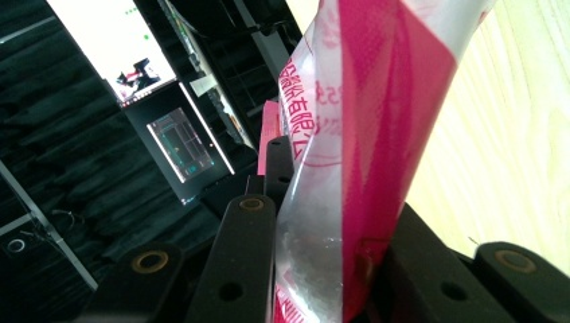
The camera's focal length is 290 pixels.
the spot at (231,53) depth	206 cm
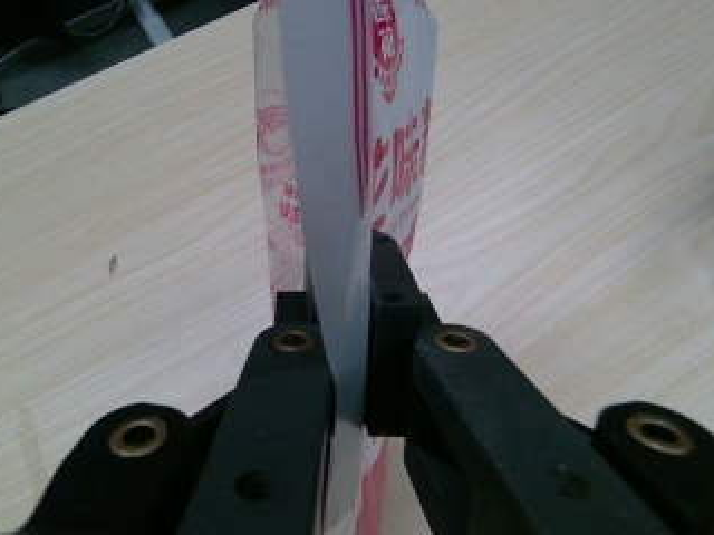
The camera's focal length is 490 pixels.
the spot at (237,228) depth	33 cm
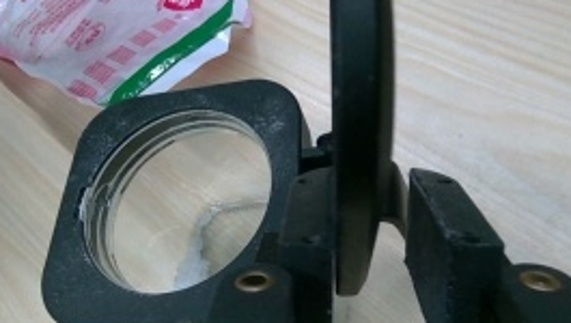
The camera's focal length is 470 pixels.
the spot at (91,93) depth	23 cm
